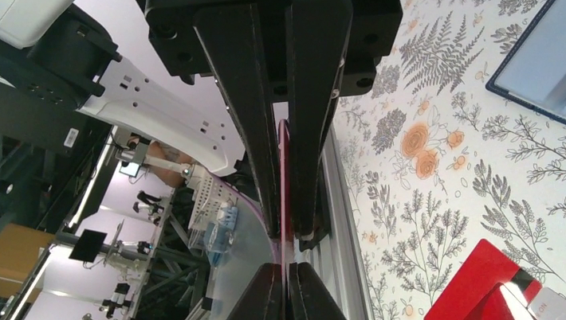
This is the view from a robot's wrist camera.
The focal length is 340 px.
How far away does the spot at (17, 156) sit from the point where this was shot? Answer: 452.6 centimetres.
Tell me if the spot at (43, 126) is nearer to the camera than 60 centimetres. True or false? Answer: False.
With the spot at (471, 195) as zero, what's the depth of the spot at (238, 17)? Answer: -17.3 centimetres.
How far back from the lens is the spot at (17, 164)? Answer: 453.6 centimetres.
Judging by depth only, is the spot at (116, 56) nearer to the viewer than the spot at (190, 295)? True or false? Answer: True.
